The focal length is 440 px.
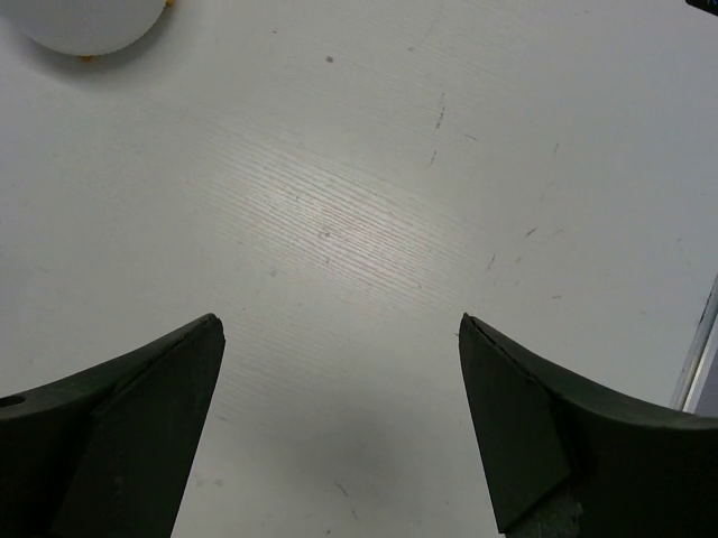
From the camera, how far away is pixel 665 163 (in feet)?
1.26

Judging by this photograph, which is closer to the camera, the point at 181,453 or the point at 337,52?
the point at 181,453

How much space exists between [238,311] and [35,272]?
180 mm

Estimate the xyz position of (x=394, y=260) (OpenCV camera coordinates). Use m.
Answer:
(0.030, -0.013, 0.378)

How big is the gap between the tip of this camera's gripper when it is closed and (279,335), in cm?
23.5

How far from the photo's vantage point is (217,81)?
1.271ft

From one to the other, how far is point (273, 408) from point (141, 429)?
287 millimetres

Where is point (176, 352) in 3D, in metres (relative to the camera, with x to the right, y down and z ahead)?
(-0.047, 0.020, 0.112)

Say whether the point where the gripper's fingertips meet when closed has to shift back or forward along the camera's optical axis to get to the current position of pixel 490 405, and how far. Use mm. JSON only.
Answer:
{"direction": "back", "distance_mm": 34}

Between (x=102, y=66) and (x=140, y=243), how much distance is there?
16.4 cm

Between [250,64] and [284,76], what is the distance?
0.03 m

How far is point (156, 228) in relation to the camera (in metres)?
0.38

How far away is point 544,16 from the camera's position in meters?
0.39

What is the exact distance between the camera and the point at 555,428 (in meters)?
0.08

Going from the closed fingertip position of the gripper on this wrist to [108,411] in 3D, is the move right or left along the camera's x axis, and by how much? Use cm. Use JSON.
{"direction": "left", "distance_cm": 4.1}

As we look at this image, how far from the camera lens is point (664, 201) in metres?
0.38

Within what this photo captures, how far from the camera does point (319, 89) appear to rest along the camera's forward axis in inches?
15.25

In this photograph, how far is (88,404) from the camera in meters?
0.08

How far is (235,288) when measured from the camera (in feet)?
1.23

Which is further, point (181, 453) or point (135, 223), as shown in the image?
point (135, 223)

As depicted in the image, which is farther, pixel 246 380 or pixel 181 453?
pixel 246 380

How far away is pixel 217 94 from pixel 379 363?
27.6 centimetres

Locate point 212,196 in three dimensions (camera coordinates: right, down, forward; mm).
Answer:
(-127, -69, 381)

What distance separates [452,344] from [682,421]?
0.32 m

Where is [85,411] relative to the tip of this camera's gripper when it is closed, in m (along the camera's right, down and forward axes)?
(-0.041, 0.007, -0.074)
